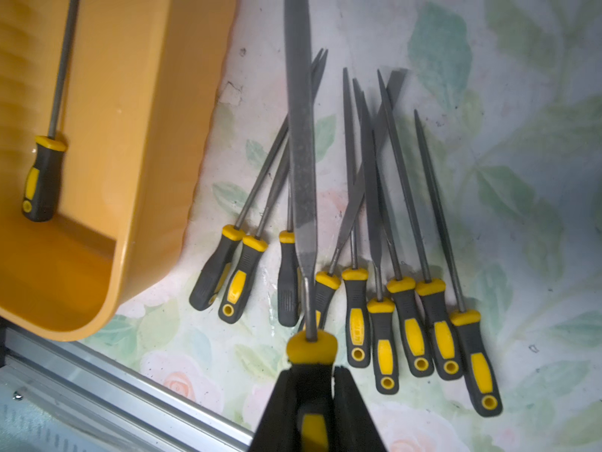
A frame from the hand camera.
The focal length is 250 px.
[request] What distance separates the surface at (533, 176) from the surface at (397, 158)? Reply in plain English.
[reply] About 3.0 inches apart.
[request] Give me the depth of the surface at (533, 176). Reply in plain English.
[reply] Close to 5.5 inches.
[request] Check if the surface at (523, 229) is closer to camera than the surface at (32, 138). (yes/no)
[reply] yes
[request] Of the surface at (57, 59) and the surface at (550, 245), which sits deeper in the scene? Reply in plain English.
[reply] The farther one is the surface at (57, 59).
[request] What distance separates the surface at (32, 138) from the surface at (523, 229)? Reply in plain English.
[reply] Roughly 13.4 inches in a straight line.
[request] From the camera's point of view, is the surface at (397, 158) or the surface at (160, 42) farther away? Reply in plain English.
[reply] It's the surface at (397, 158).
